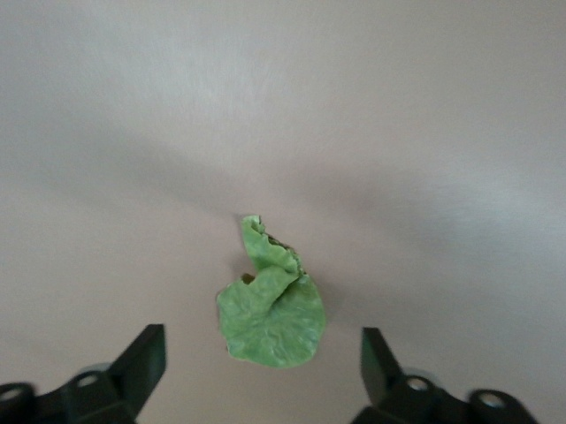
Q: distance camera the spot at pixel [75, 271]
No need to be exact. Tell me briefly.
A: The spot at pixel [75, 271] sits about 325 millimeters away.
Q: what depth is the leaf at [270, 309] at
No need to be exact. Tell me briefly.
A: About 312 millimeters from the camera.
Q: What's the camera depth reading for the spot at pixel [130, 113]? No need to be exact. Tell me briefly.
A: 288 millimeters or so.
Q: From this vantage point, how far off is the spot at pixel [521, 376]? No need to be exact. Tell me briefly.
A: The camera is 325 millimeters from the spot at pixel [521, 376].
Q: The leaf at [270, 309] and the spot at pixel [521, 376]: distance? No need to be exact. Tell me briefly.
A: Roughly 250 millimeters.
Q: What is the distance between the camera and the spot at pixel [470, 306]? No need to be exact. Tell me briefly.
A: Somewhere near 312 millimeters.
Q: What distance separates the spot at pixel [355, 200] from the camera? No need to be exact. Tell me briefly.
A: The camera is 295 millimeters from the spot at pixel [355, 200].
Q: Measure the spot at pixel [141, 108] to the spot at pixel [130, 113], straight line. No need to be exact. Tell me briefly.
A: About 11 millimeters.
